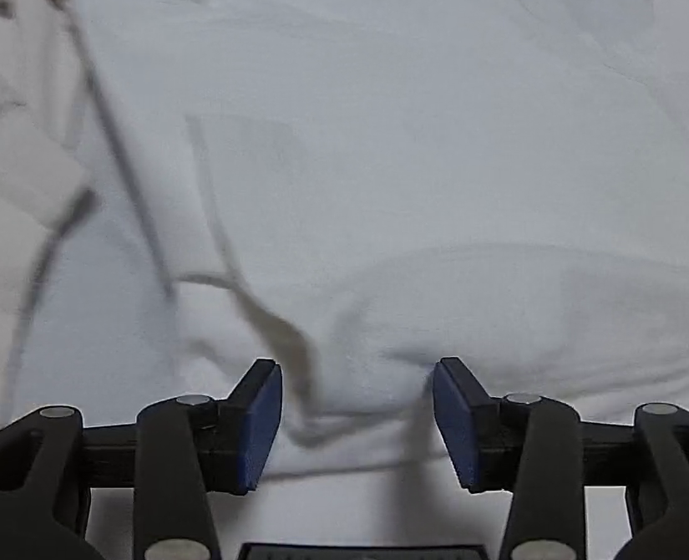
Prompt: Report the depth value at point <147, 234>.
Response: 201 mm

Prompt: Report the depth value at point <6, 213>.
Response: 173 mm

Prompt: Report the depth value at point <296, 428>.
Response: 173 mm

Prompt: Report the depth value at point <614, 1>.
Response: 343 mm

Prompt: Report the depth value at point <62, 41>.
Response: 211 mm

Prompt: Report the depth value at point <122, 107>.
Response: 191 mm

